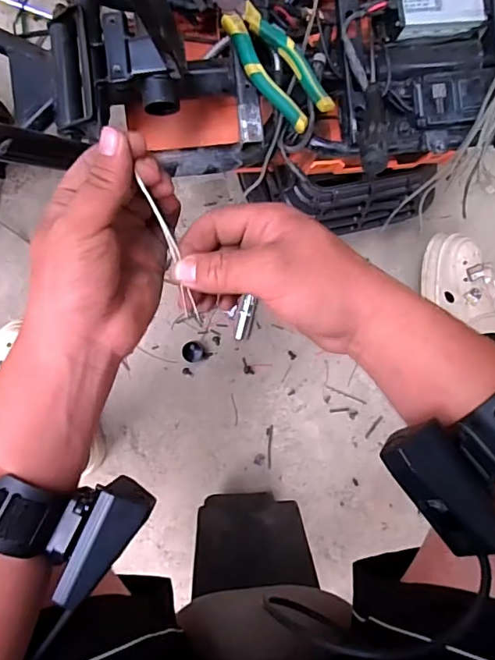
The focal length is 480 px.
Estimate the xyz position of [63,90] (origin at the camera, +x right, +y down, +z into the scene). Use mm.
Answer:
(-202, -264, 522)

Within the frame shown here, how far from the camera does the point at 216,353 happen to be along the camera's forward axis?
0.852 metres

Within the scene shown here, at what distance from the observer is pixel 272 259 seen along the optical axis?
0.847ft

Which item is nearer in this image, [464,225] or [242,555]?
[242,555]

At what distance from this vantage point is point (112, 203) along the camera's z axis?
0.877 ft

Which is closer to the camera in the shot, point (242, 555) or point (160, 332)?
point (242, 555)

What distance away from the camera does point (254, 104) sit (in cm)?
51.3

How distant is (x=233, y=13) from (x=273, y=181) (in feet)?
0.731

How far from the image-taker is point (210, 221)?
0.953 ft

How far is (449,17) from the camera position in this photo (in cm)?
52.7

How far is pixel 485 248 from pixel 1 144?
790 mm

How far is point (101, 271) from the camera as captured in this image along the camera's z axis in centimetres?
26.9

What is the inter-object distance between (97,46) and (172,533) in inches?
29.67

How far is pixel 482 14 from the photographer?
20.86 inches

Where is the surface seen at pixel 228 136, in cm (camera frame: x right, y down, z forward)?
(-2.5, -25.0, 60.9)

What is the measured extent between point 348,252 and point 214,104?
1.418 feet

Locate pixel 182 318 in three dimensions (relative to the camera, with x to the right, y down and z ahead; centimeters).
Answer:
(-11.5, -2.0, 84.8)

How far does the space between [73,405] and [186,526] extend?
66.1 cm

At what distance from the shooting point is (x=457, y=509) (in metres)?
0.241

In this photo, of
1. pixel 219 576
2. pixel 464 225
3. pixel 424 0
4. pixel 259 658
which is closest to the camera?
pixel 259 658

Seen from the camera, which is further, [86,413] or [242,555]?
[242,555]

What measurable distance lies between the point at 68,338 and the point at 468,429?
0.737 feet

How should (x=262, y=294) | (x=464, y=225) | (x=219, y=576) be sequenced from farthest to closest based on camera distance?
(x=464, y=225)
(x=219, y=576)
(x=262, y=294)
